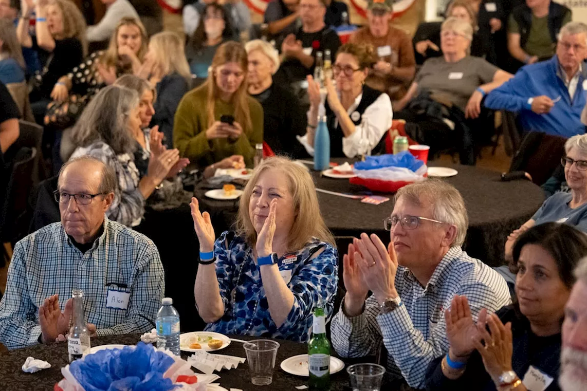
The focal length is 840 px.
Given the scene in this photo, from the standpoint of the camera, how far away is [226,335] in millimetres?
2436

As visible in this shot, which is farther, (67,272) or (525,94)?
(525,94)

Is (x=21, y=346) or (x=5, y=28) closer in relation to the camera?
(x=21, y=346)

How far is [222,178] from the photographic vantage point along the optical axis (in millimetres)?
4542

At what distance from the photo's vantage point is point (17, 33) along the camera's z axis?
25.8ft

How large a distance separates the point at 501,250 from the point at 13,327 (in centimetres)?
212

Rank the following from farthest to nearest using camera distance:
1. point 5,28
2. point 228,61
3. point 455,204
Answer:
1. point 5,28
2. point 228,61
3. point 455,204

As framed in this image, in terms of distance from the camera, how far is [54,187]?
145 inches

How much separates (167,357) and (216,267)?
0.93 meters

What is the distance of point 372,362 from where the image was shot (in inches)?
90.9

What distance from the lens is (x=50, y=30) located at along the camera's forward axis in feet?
25.2

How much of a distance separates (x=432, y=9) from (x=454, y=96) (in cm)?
318

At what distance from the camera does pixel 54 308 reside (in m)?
2.50

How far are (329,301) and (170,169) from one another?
5.89 ft

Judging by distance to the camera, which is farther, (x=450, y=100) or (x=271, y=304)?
(x=450, y=100)

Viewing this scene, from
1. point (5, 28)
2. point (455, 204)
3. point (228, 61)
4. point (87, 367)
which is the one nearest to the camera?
point (87, 367)

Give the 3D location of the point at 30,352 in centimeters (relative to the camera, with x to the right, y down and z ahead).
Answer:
(-72, 43, 231)

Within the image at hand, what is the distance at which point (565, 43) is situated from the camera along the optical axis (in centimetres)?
578

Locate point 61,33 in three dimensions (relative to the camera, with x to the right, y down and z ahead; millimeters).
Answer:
(-2083, -1458, 7561)

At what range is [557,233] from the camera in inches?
77.1

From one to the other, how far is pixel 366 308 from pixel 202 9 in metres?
6.79

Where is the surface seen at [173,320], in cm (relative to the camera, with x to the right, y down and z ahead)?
(-32, 34, 226)

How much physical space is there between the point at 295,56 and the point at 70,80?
6.45ft
